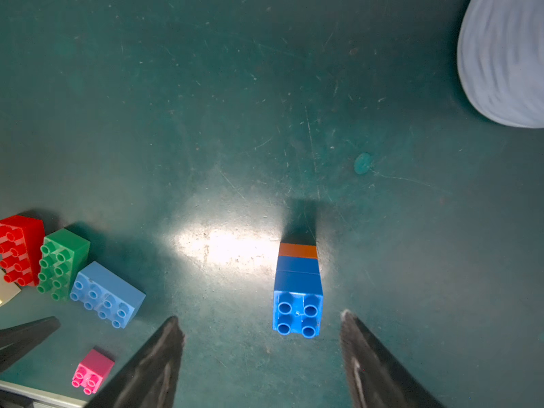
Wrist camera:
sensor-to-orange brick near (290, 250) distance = 193 millimeters.
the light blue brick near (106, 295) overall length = 68 millimeters.
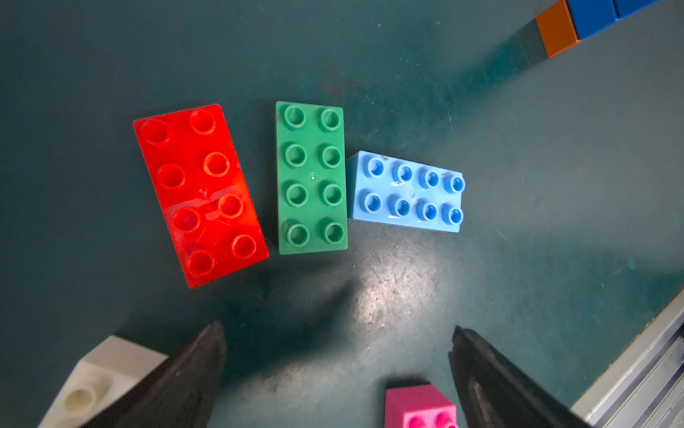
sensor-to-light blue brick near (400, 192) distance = 120 millimeters.
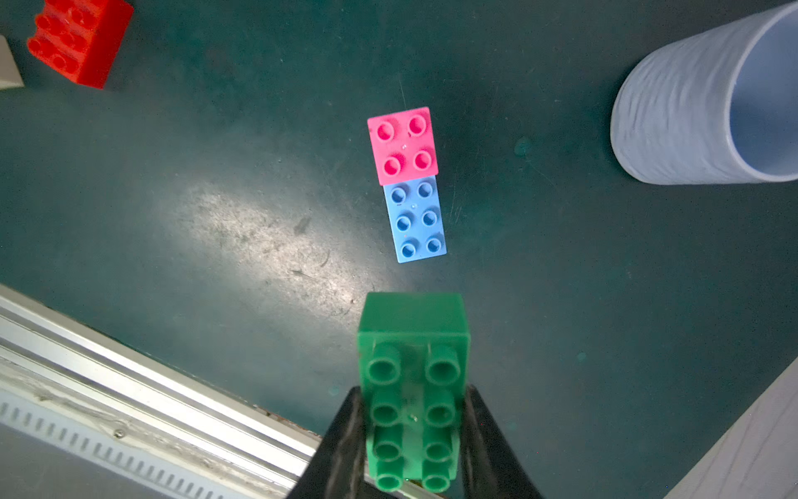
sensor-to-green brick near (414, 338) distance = 79 millimeters.
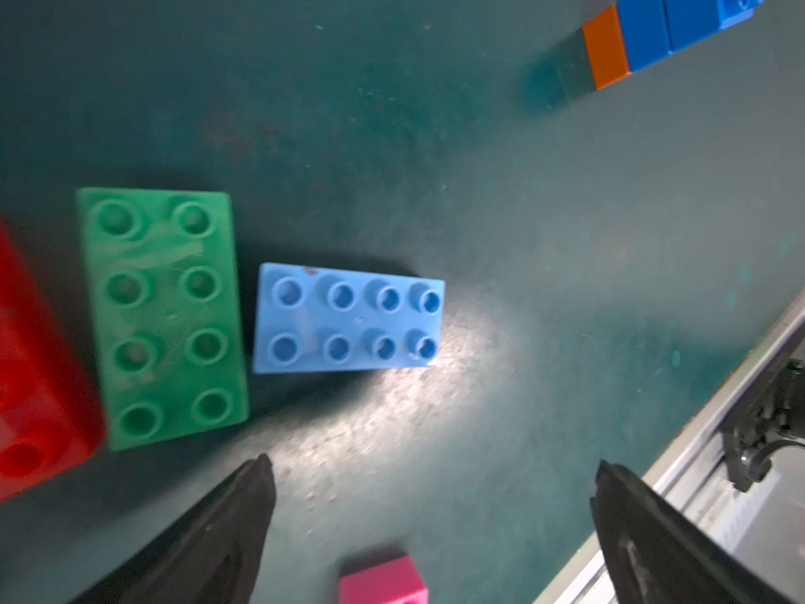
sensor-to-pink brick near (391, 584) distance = 133 millimeters.
